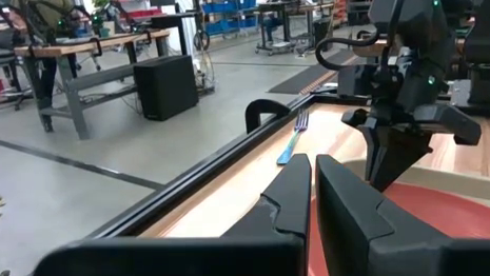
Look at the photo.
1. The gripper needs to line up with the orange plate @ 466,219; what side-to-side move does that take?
Right: 0.183 m.
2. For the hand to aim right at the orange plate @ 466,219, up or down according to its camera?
Down.
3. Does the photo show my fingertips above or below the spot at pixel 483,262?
Above.
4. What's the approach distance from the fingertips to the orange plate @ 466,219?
Around 0.213 m.
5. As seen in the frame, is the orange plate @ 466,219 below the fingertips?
Yes.
